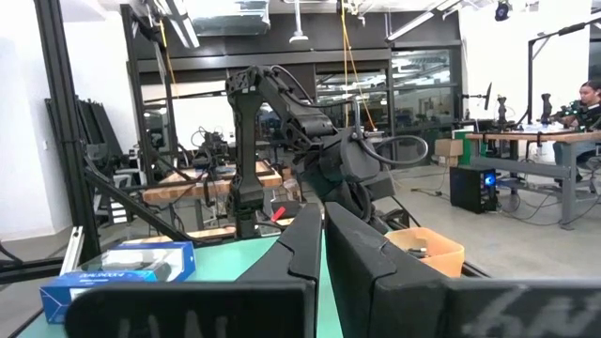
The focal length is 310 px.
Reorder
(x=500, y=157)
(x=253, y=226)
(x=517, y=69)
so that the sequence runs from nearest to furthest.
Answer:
(x=253, y=226) < (x=500, y=157) < (x=517, y=69)

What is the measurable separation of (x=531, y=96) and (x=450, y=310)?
4.48m

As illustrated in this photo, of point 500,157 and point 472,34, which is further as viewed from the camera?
point 472,34

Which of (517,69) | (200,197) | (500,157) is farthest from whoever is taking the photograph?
(517,69)

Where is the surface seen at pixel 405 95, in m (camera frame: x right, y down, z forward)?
(1.773, -1.163, 4.999)

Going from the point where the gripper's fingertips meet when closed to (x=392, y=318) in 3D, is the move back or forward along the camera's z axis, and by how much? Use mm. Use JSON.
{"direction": "back", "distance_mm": 60}

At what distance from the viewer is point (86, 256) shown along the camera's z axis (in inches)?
26.45

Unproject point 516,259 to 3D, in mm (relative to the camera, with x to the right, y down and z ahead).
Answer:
(1571, 676, 2159)

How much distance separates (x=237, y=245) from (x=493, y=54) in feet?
16.68

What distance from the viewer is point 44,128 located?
3.43 m

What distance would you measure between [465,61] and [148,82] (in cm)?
500.4

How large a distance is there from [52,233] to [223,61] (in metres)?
3.10

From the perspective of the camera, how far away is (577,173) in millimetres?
2622

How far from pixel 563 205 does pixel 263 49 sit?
405.9 centimetres

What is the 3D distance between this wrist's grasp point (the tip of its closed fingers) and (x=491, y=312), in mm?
76

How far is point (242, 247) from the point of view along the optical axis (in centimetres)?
71.9

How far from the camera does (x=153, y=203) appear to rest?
166.6 centimetres

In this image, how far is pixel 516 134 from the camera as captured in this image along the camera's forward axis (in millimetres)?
2909

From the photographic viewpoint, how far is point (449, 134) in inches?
204.17

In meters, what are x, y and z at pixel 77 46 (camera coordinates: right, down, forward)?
(-2.552, -1.381, 3.473)

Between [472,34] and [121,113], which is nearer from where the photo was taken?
[121,113]

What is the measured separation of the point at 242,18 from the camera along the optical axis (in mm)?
3883

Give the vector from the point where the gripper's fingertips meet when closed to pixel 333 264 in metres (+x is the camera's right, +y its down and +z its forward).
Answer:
(0.000, 0.010, -0.022)

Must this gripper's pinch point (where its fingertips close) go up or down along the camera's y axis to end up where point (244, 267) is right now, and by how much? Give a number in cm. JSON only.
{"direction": "down", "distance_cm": 18.9}

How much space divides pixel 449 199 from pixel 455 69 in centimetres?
252.1

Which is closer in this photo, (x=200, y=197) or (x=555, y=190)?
(x=200, y=197)

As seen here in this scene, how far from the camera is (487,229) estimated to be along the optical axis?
9.013ft
